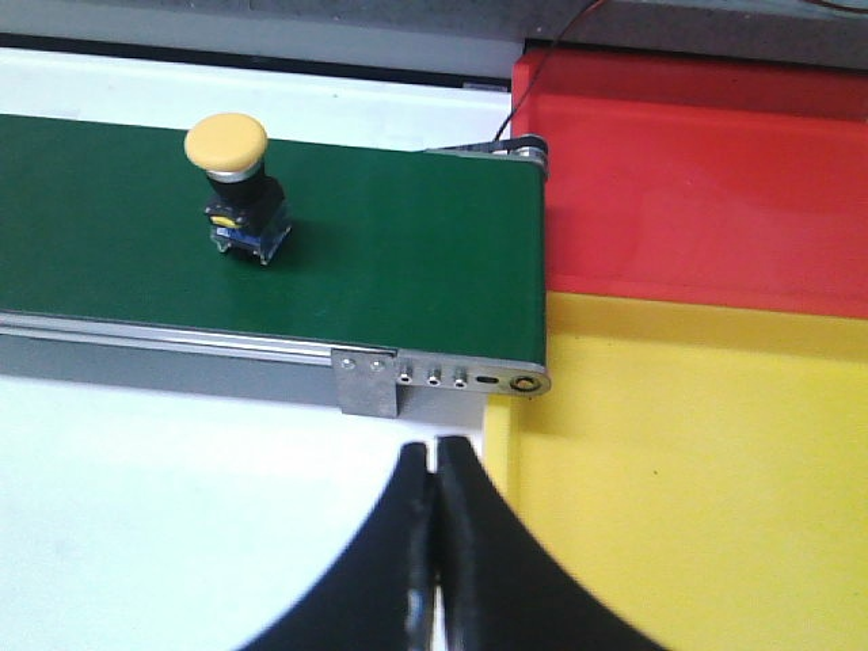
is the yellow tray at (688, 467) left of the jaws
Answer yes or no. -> no
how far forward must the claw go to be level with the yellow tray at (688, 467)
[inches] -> 9.0 in
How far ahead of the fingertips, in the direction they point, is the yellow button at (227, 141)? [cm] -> 21.9 cm
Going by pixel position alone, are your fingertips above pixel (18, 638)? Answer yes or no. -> yes
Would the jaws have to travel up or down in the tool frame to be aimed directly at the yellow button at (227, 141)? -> up
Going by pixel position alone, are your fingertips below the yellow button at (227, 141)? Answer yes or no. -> yes
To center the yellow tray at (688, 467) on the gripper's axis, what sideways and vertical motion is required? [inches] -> right 5.6 in / down 5.7 in
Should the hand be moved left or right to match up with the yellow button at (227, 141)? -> left
